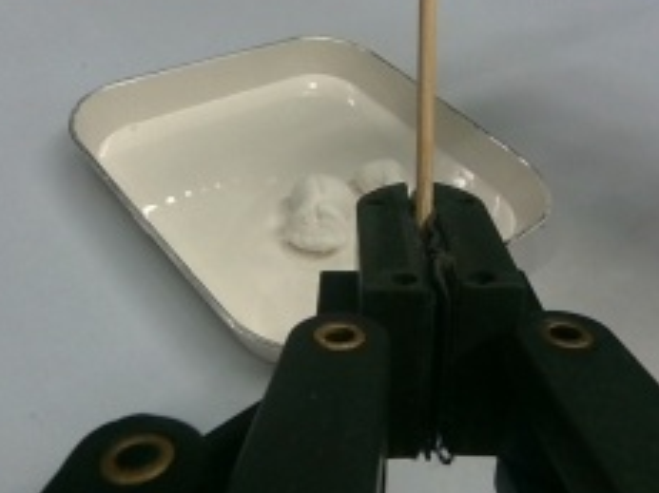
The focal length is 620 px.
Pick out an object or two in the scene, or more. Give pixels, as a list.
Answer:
- thin wooden skewer (429, 32)

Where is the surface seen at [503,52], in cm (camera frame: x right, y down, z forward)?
(10.7, -11.9, 37.0)

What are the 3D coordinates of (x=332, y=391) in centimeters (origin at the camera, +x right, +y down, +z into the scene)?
(0.0, 1.5, 6.5)

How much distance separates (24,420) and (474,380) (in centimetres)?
13.9

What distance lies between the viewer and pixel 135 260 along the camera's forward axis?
0.215 meters

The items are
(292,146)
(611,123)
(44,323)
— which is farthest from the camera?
(611,123)

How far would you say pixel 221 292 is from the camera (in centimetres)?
20.9

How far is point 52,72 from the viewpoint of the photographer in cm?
28.2

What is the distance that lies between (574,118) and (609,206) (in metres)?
0.071

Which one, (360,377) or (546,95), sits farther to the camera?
(546,95)

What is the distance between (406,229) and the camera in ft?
0.312

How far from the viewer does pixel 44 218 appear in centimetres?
22.2

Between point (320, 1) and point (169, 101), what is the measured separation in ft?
0.504

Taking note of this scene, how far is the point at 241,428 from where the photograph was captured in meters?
0.070

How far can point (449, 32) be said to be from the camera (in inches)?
14.80

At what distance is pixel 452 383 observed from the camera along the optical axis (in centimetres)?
8.1

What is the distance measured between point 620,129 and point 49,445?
0.305 metres

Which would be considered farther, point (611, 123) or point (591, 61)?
point (591, 61)
